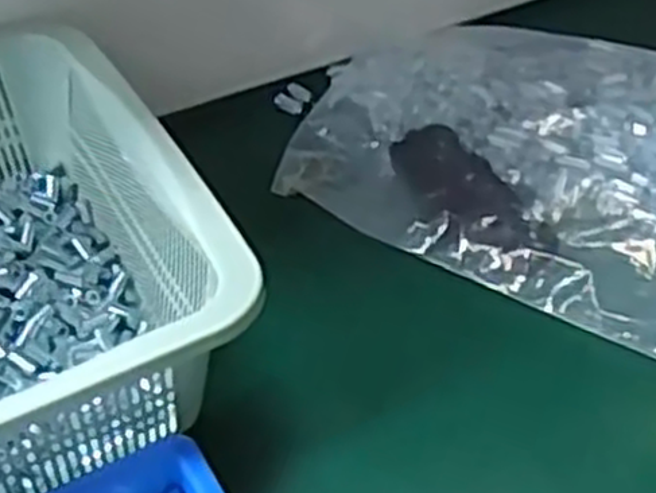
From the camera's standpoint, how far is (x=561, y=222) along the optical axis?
66.7 centimetres

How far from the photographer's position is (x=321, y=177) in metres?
0.714

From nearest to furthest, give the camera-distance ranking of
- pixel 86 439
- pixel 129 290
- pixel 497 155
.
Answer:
pixel 86 439
pixel 129 290
pixel 497 155

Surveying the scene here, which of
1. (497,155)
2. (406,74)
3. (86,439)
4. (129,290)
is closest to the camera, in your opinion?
(86,439)

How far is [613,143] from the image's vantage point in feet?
2.373

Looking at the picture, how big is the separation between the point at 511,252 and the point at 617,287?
0.240 ft

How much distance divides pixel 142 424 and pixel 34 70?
10.62 inches

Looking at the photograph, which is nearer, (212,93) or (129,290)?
(129,290)

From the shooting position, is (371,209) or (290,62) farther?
(290,62)

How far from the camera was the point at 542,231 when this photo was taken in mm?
660

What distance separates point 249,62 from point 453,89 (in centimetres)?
17.2

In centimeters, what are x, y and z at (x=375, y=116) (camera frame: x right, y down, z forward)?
(3.7, -10.2, 76.7)

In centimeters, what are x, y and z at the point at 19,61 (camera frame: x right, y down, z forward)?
(-20.5, -12.4, 67.0)

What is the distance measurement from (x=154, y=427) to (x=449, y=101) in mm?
366

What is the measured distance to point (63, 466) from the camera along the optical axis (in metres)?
0.509

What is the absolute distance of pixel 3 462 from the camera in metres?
0.481

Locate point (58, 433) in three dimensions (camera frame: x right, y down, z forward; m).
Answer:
(-0.133, 0.093, 0.495)

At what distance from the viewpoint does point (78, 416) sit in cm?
50.0

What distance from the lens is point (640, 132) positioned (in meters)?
0.729

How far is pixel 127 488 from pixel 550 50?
1.688ft

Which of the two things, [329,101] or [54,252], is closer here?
[54,252]

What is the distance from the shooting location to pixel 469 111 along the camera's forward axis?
2.488 ft

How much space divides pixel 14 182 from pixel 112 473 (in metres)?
0.265
